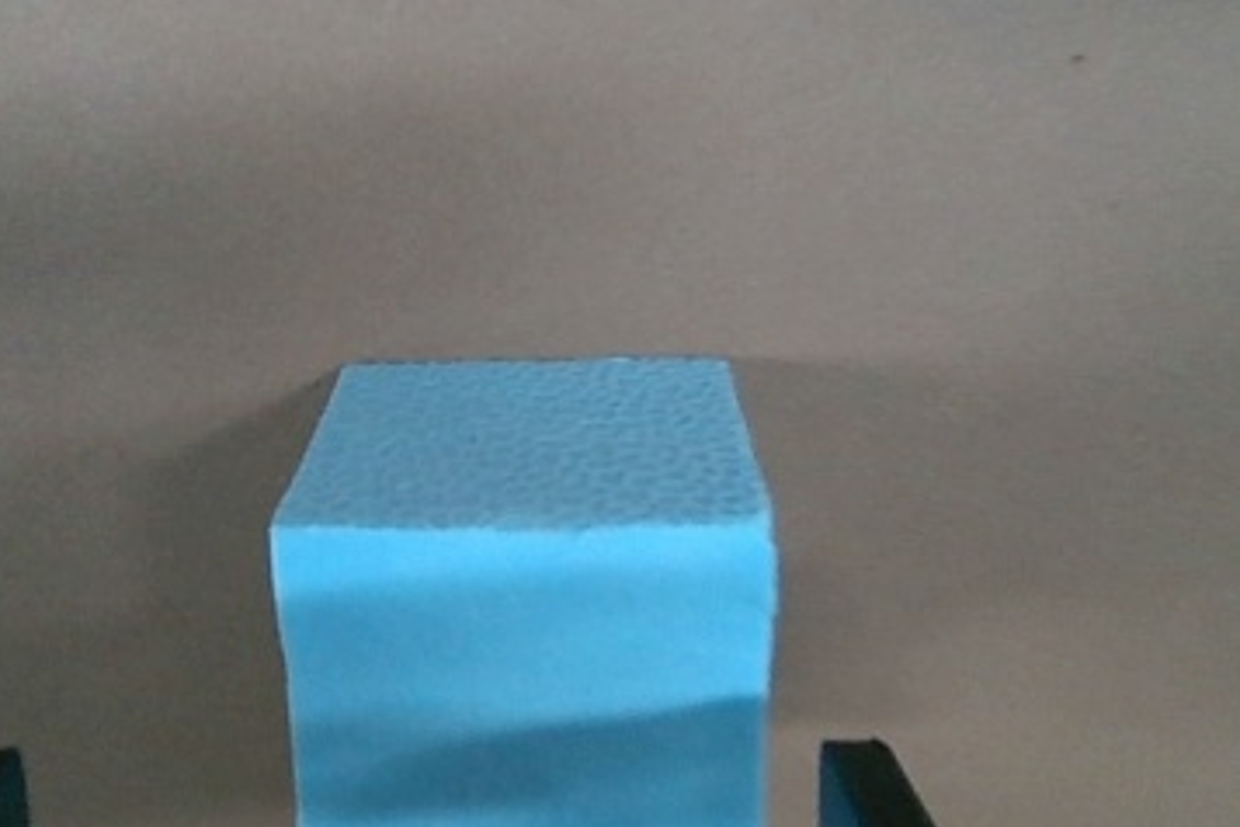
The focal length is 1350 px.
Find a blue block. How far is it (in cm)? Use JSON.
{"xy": [526, 554], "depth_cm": 14.7}
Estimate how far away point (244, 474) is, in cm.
21.8
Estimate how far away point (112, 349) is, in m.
0.21
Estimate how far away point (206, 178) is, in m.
0.20
